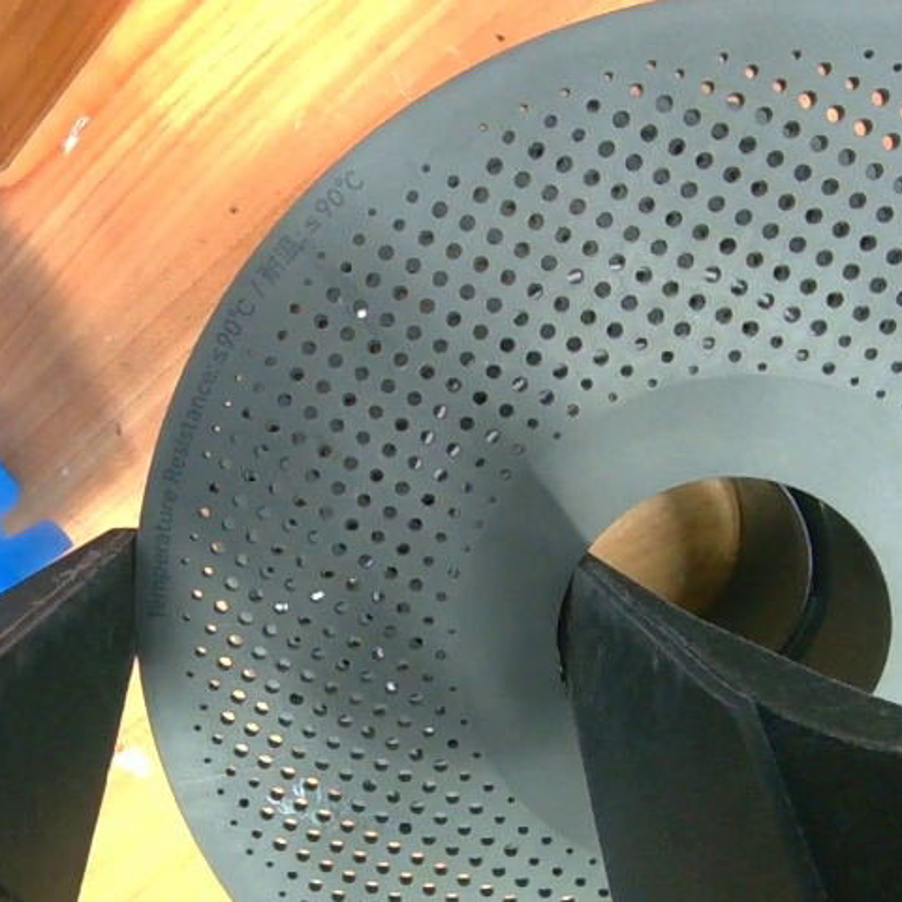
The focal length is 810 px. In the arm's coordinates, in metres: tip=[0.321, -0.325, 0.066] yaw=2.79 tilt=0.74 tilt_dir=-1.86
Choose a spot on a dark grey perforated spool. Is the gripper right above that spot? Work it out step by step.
Dark grey perforated spool: pixel (730, 245)
Going straight down, the gripper lands at: (350, 560)
Offset right in the picture ≈ 0.058 m
Offset up in the picture ≈ 0.054 m
Picture right, in the arm's axes = (cos(yaw), sin(yaw)) = (cos(2.79), sin(2.79)) = (-0.939, 0.344)
Picture up, in the arm's axes = (-sin(yaw), cos(yaw)) = (-0.344, -0.939)
Move = offset right × picture right + offset up × picture up = 0.058 × (-0.939, 0.344) + 0.054 × (-0.344, -0.939) = (-0.073, -0.031) m
Target = tip + move = (0.321, -0.325) + (-0.073, -0.031) = (0.248, -0.356) m
Distance to move = √((-0.073)² + (-0.031)²) = 0.079 m
Lined up (within 0.02 m)? 0.079 ≥ 0.02, so no
